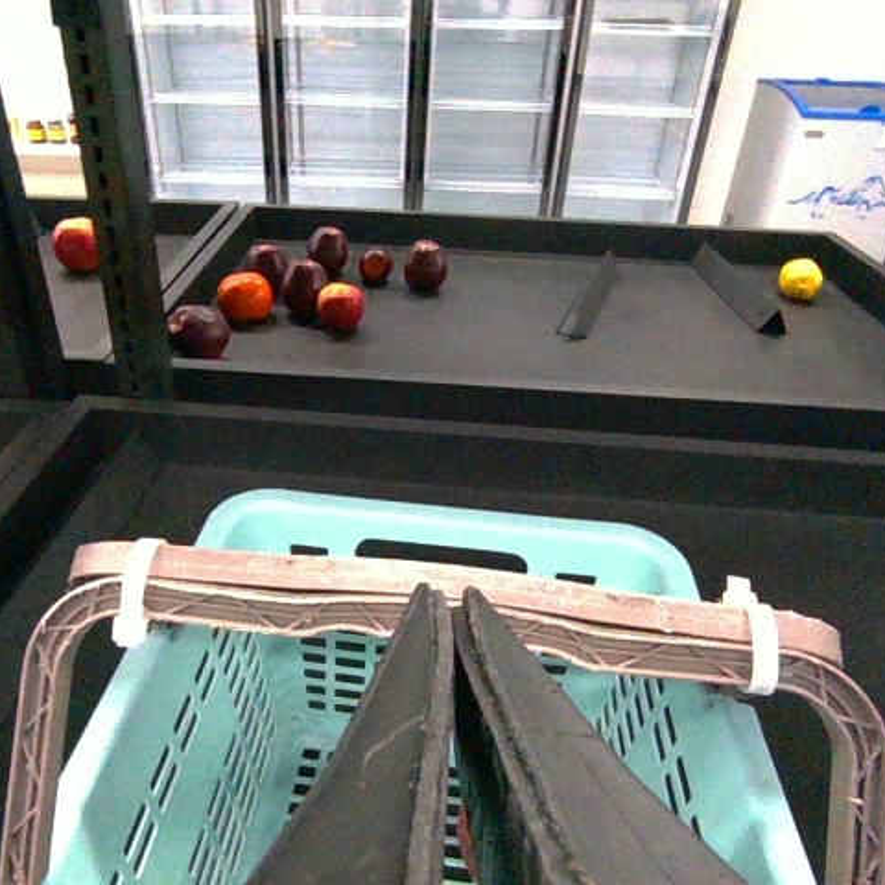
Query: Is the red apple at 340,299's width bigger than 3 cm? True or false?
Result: True.
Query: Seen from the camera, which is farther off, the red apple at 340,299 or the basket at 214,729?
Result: The more distant is the red apple.
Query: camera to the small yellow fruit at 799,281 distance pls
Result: Around 129.3 cm.
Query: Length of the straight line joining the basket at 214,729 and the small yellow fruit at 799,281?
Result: Roughly 130.2 cm in a straight line.
